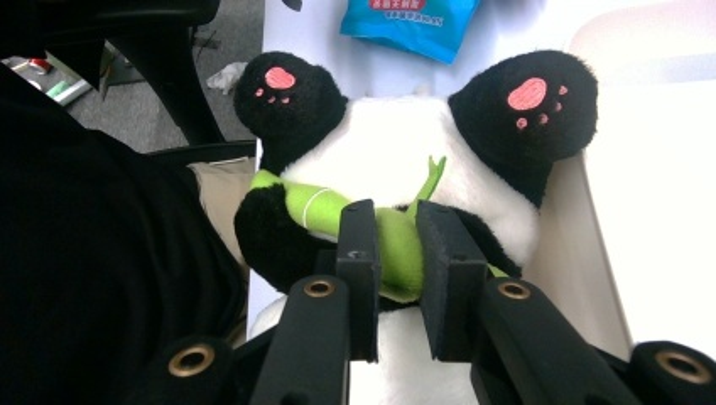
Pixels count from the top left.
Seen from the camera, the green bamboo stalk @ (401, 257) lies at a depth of 10 cm.
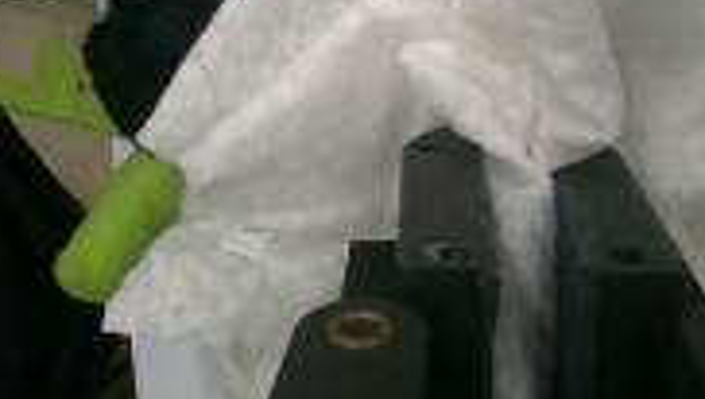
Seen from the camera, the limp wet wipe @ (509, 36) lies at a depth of 9 cm.
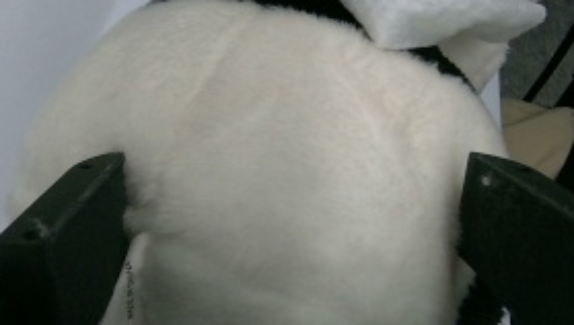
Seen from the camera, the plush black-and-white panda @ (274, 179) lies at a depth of 9 cm.
